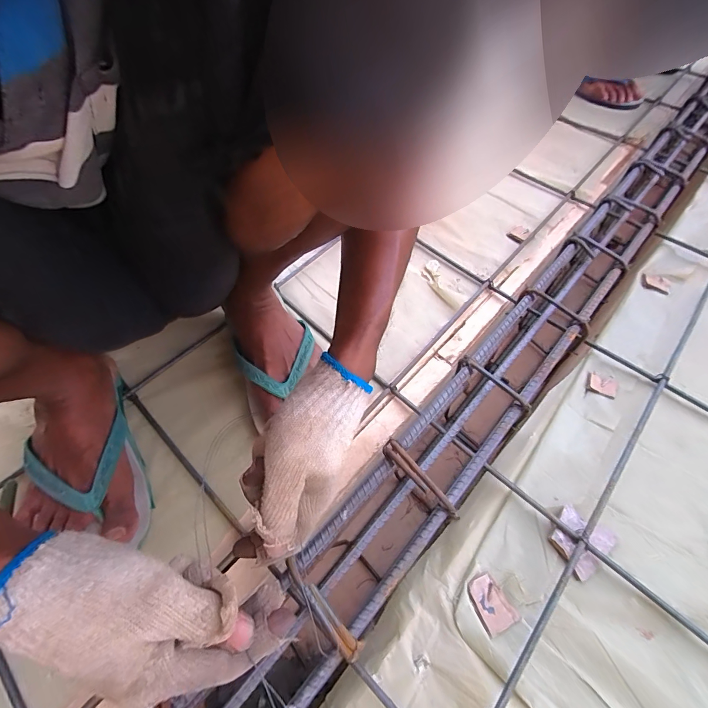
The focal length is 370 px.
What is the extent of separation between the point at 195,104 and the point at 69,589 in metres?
0.254

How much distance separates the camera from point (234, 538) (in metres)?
0.396

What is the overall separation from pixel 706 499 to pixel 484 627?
0.293 meters

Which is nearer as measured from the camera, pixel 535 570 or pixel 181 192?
pixel 181 192

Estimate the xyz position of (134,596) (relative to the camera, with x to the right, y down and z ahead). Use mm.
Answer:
(-126, 138, 213)

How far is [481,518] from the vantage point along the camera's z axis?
41.9 cm

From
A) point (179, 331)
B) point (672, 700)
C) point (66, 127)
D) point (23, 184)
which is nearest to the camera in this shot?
point (66, 127)

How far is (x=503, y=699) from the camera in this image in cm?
31.3

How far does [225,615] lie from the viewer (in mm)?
224

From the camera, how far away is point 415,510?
2.071 feet

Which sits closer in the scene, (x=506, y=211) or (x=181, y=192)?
(x=181, y=192)

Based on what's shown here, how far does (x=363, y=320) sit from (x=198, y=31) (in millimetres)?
192

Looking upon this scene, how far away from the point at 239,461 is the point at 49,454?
19.3 centimetres

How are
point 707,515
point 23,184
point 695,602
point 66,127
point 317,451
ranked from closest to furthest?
point 66,127
point 23,184
point 317,451
point 695,602
point 707,515

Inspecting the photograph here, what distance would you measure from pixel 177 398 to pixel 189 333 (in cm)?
10.3

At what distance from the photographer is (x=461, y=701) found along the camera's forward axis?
13.09 inches

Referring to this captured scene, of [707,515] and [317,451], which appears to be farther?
[707,515]

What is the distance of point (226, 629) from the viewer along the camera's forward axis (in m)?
0.223

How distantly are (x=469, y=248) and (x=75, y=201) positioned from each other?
55.3 centimetres

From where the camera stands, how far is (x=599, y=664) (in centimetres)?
34.2

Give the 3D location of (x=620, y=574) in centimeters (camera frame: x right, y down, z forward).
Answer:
(26.6, 22.0, 37.1)

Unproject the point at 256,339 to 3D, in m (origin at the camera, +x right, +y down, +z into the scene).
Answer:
(-0.120, -0.018, 0.456)

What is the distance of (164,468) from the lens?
17.24 inches
